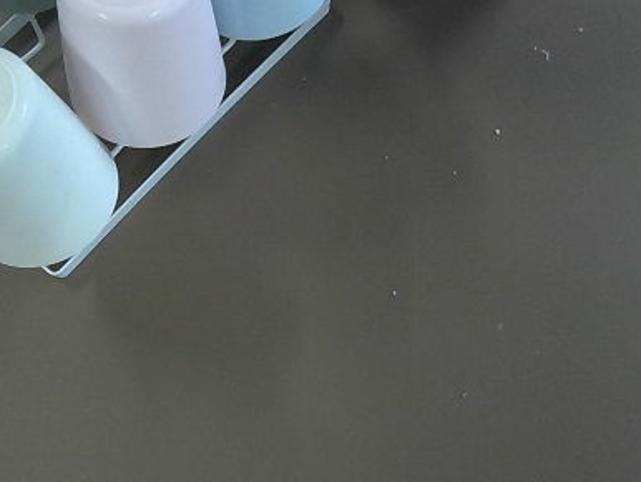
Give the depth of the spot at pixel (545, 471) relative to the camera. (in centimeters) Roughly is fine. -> ~42 centimeters
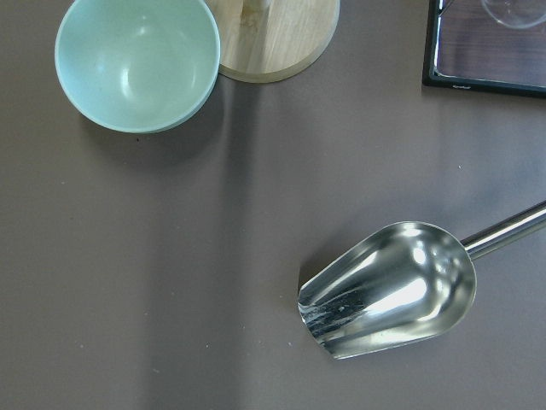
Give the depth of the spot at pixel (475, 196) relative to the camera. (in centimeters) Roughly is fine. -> ~36 centimeters
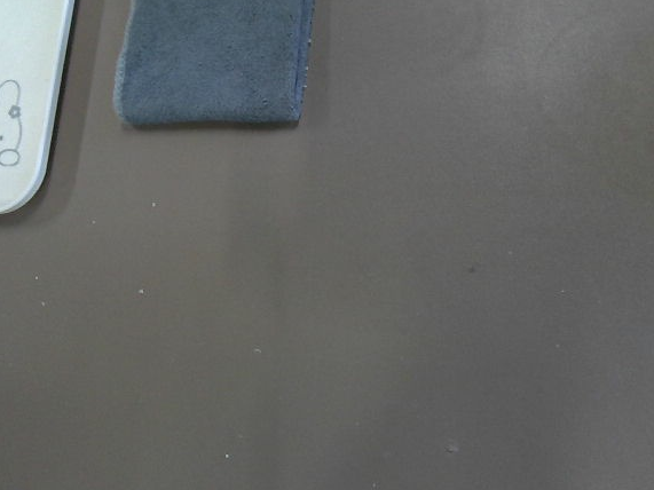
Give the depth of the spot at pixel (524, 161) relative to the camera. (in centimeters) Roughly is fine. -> ~29 centimeters
